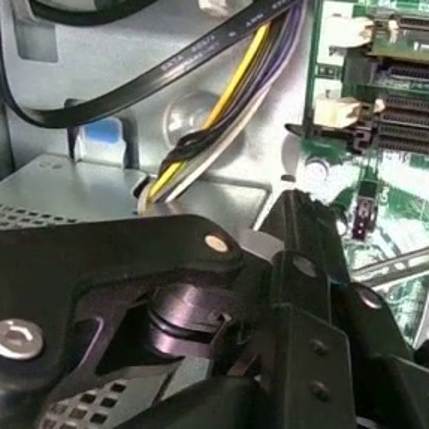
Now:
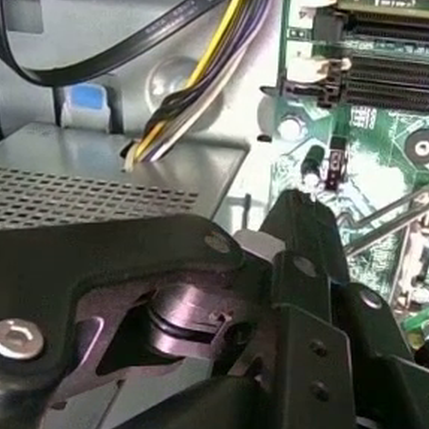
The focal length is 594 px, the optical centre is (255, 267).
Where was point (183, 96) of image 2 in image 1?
[200, 137]
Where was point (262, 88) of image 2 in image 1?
[287, 126]
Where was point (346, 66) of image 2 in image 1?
[378, 108]
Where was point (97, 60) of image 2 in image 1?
[109, 98]
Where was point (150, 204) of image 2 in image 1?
hidden
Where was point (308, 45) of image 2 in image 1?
[338, 84]
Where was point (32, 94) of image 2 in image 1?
hidden
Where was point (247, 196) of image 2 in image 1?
hidden
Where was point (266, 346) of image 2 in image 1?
on the gripper
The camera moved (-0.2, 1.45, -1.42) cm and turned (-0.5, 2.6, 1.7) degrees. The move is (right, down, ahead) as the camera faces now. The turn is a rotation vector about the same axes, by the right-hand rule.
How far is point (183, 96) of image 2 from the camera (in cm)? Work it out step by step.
Same point in image 1: (200, 137)
Lens distortion: small
Corrected for the turn = (200, 137) rotated by (0.5, -2.6, -1.7) degrees = (169, 133)
Disparity in y = 133 - 96 = 37 px
Pixels from centre = 133 - 267 = -134 px
Depth = (focal length × move down - pixels from centre × move ahead) / disparity = (594 × 1.45 - (-134) × (-1.42)) / 37 = (861.3 - 190.28) / 37 = 671.02 / 37 = 18.1 cm
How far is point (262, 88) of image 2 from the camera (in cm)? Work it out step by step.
Same point in image 1: (287, 126)
Lens distortion: small
Corrected for the turn = (287, 126) rotated by (0.5, -2.6, -1.7) degrees = (256, 120)
Disparity in y = 120 - 88 = 32 px
Pixels from centre = 120 - 267 = -147 px
Depth = (focal length × move down - pixels from centre × move ahead) / disparity = (594 × 1.45 - (-147) × (-1.42)) / 32 = (861.3 - 208.74) / 32 = 652.56 / 32 = 20.4 cm
